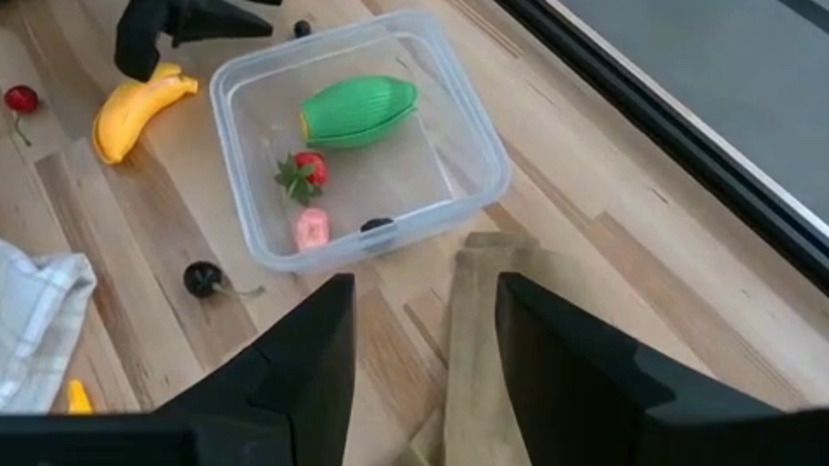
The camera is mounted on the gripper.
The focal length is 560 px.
1. To keep a tool well away from the banana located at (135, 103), on which side of the strawberry located at (302, 175) should it wait, left or right in the image?
right
2. To guard the banana against a sideways collision with the strawberry located at (302, 175), on which side of the banana should a bumper go, right or left?
right
3. Treated as a south-up map, would the strawberry located at (302, 175) lie to the south of the banana?
no
